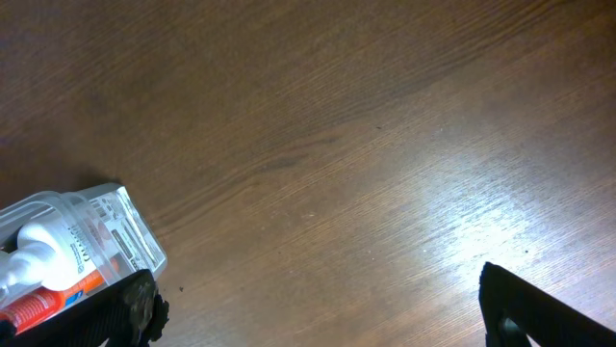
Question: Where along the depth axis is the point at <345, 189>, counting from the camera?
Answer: 34.0 centimetres

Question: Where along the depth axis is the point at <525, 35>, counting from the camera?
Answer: 31.0 centimetres

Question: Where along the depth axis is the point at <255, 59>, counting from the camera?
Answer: 31.5 centimetres

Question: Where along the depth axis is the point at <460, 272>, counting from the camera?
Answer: 35.8 centimetres

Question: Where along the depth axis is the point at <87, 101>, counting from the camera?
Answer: 32.2 centimetres

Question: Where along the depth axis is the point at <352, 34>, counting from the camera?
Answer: 31.0 centimetres

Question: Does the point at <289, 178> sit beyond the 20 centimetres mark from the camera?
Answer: Yes

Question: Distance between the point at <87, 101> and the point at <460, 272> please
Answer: 44.9 centimetres

